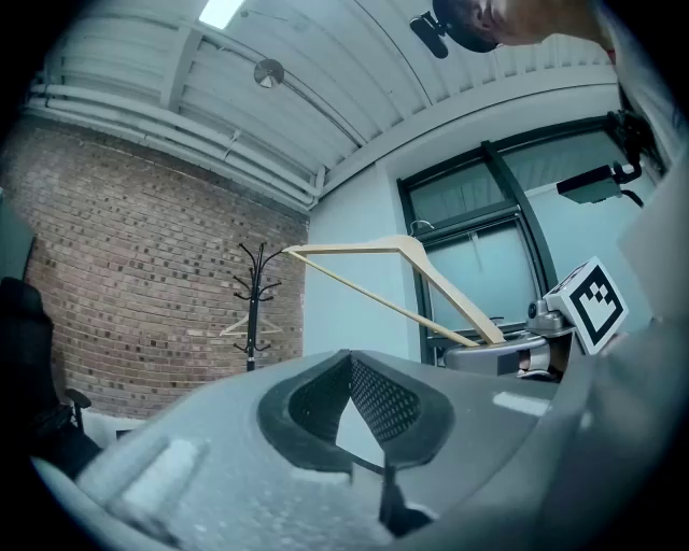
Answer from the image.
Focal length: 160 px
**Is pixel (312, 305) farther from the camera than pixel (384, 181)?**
yes

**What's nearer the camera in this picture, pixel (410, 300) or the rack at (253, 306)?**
the rack at (253, 306)

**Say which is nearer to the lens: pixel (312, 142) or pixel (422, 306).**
pixel (422, 306)

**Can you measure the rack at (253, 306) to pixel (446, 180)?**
1825 mm

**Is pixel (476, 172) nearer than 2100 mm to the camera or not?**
yes

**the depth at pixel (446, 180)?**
1213 mm

